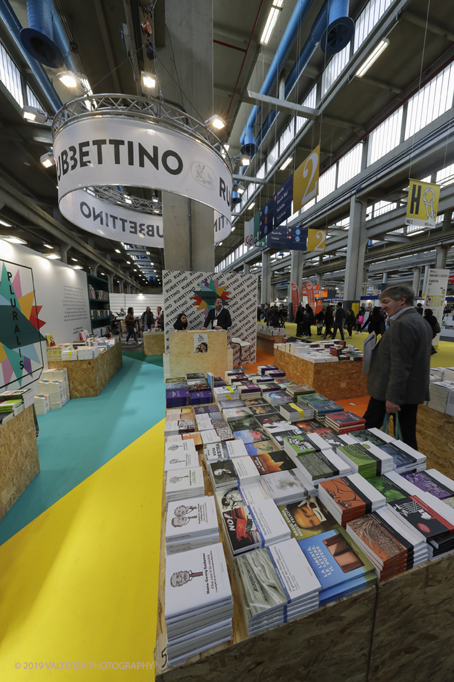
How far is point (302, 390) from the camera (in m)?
2.29
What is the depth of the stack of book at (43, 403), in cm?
380.7
